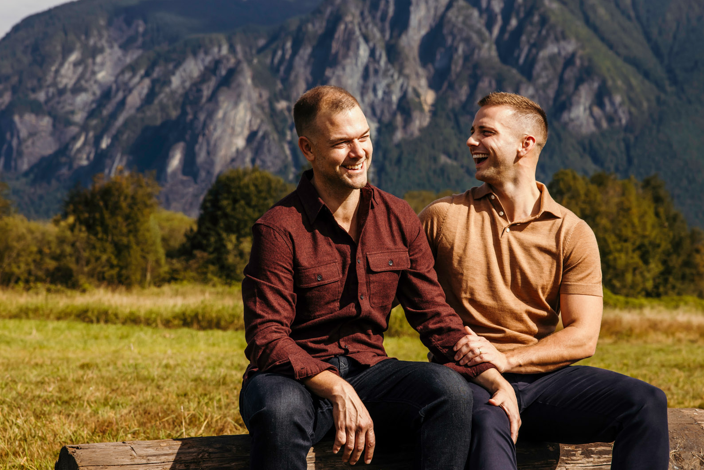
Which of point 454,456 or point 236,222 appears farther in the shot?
point 236,222

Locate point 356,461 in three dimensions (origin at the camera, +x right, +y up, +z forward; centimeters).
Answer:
(2, -95, 289)

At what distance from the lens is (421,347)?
47.9 ft

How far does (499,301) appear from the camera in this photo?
3.66 m

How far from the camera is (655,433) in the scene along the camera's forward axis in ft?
10.0

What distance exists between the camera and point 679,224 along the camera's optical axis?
7272cm

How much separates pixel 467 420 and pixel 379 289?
0.76m

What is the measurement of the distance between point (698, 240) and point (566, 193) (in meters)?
20.4

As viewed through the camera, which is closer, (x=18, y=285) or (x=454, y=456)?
(x=454, y=456)

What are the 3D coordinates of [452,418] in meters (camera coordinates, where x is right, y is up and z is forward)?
(0.42, -0.76, 2.85)

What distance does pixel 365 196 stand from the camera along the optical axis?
344cm

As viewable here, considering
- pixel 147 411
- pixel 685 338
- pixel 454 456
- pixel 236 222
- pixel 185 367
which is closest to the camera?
pixel 454 456

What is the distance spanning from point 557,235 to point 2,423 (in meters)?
4.30

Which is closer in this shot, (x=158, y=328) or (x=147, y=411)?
(x=147, y=411)

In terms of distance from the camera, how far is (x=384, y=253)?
333 centimetres

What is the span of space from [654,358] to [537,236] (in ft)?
34.1

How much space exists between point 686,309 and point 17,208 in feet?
107

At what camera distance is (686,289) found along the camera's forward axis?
2568 inches

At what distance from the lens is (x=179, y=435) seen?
5297 mm

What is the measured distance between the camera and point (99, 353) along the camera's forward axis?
34.2 feet

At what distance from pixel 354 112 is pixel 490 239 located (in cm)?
107

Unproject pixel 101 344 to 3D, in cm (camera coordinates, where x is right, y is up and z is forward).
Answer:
(-424, -185, 1169)

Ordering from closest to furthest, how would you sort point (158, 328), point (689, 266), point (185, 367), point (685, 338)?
point (185, 367)
point (158, 328)
point (685, 338)
point (689, 266)
